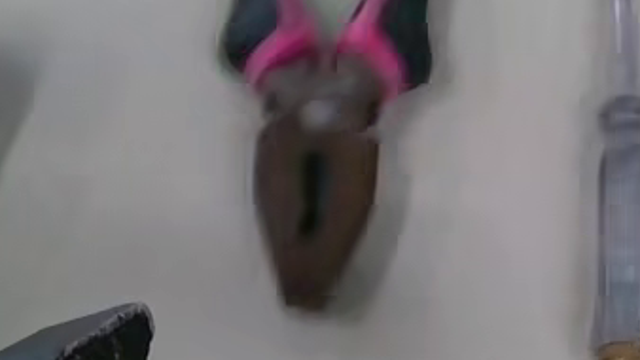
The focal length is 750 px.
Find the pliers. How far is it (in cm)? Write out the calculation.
Pixel: (326, 93)
Edges: (223, 51), (433, 65)
Apparent size = √((433 - 223)² + (65 - 51)²) = 210 px
Real size ≈ 4.9 cm
Depth = focal length × real size / apparent size = 750 × 4.9 / 210 = 17.5 cm
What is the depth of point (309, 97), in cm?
16.1
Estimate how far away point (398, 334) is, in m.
0.152
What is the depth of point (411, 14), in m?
0.175
